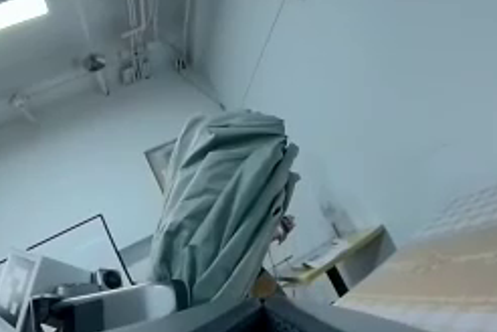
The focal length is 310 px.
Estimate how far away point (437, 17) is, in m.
0.941
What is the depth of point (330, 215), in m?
1.956
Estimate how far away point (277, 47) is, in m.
1.704
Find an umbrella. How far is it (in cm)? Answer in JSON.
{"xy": [227, 199], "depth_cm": 16.3}
